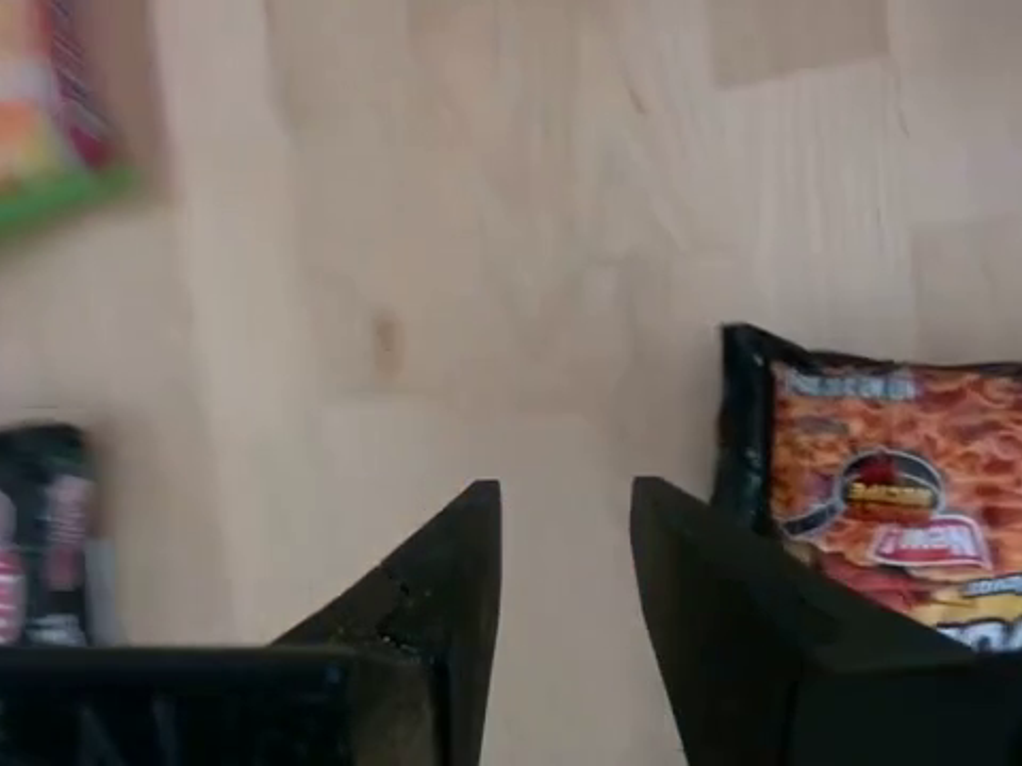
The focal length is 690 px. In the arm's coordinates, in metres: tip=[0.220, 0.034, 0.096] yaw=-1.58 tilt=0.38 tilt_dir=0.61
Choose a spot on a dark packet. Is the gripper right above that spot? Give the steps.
Dark packet: pixel (965, 501)
Spot straight below the gripper: (607, 435)
Error right in the picture ~ 0.088 m
Error up in the picture ~ -0.010 m
Picture right, in the arm's axes = (cos(yaw), sin(yaw)) = (cos(-1.58), sin(-1.58)) = (-0.009, -1.000)
Picture up, in the arm's axes = (-sin(yaw), cos(yaw)) = (1.000, -0.009)
Move = error right * picture right + error up * picture up = 0.088 * (-0.009, -1.000) + (-0.010) * (1.000, -0.009) = (-0.011, -0.088) m
Goal = tip + move = (0.220, 0.034) + (-0.011, -0.088) = (0.209, -0.054) m
Length of the move = sqrt((-0.011)**2 + (-0.088)**2) = 0.089 m
Lined up (within 0.02 m)? 0.089 >= 0.02, so no
